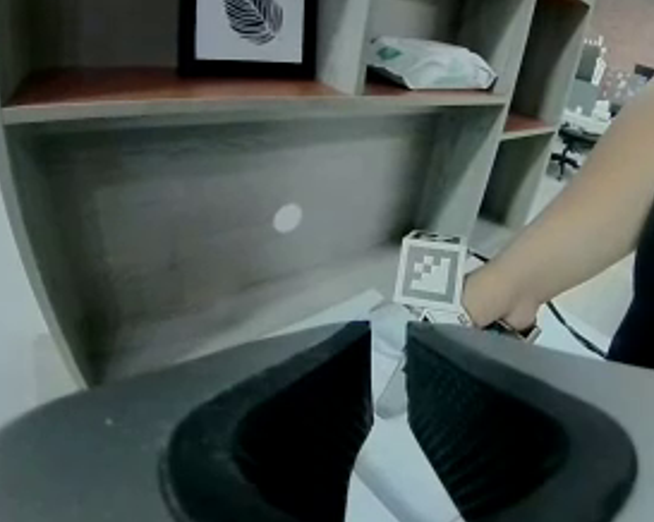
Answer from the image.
Is the white packet seen at x=427, y=65 or the shelf seen at x=106, y=99 the nearer one? Format: JSON Answer: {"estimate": "shelf"}
Give the depth of the spot at x=70, y=142 relative to the camera. Give it in inches. Round it. Format: JSON Answer: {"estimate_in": 13}
Quick check: how far is the white packet seen at x=427, y=65 from the shelf seen at x=106, y=99, in inches? Round it. Format: JSON Answer: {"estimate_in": 14}
please estimate depth for the spot at x=252, y=178
Give it in inches. Round it. Format: JSON Answer: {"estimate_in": 19}
